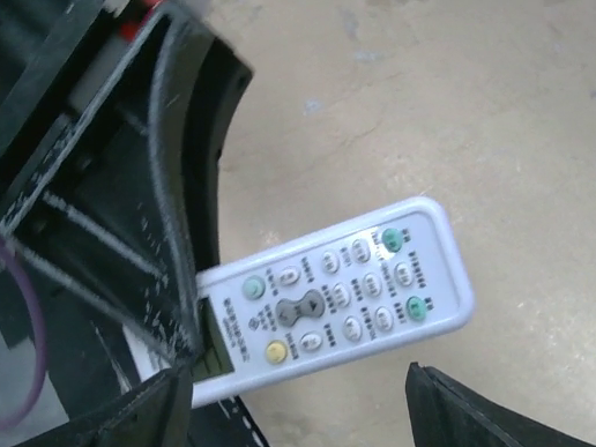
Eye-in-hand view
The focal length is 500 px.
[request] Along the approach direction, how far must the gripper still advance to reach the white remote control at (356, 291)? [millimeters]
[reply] 33 millimeters.
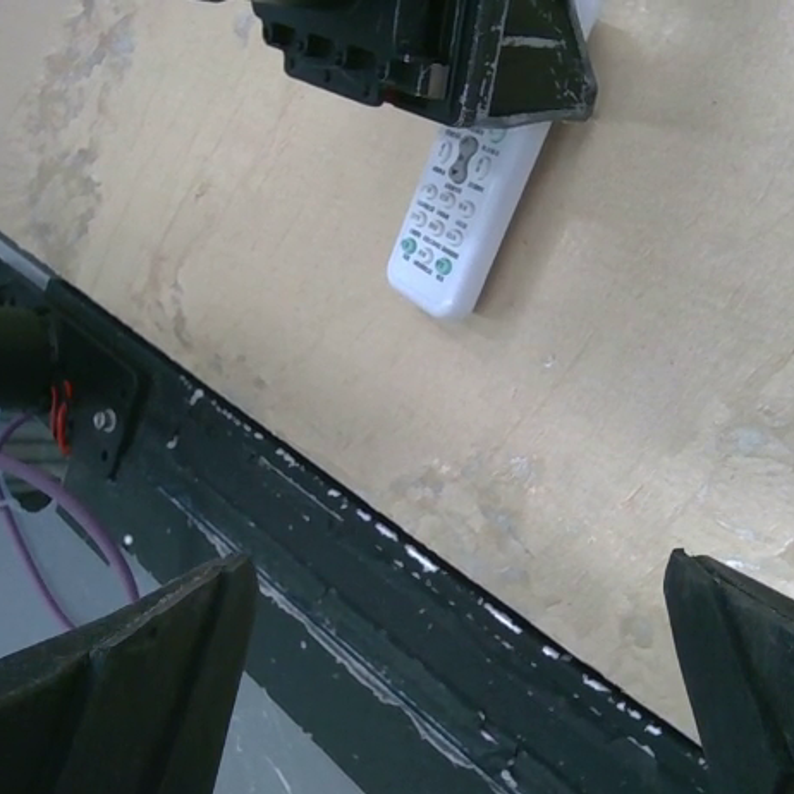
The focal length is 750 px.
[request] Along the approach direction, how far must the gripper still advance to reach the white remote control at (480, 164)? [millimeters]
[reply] 184 millimeters.
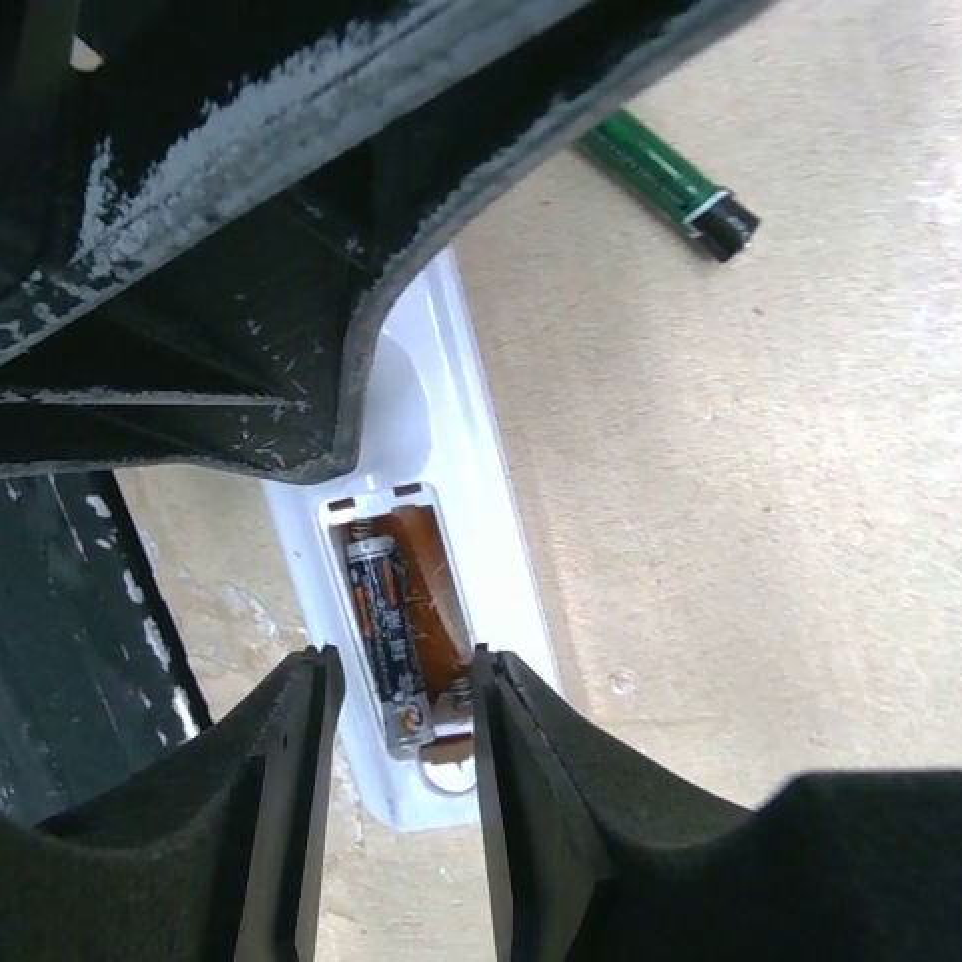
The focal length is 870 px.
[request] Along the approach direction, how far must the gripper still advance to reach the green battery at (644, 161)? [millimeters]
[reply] 68 millimeters.
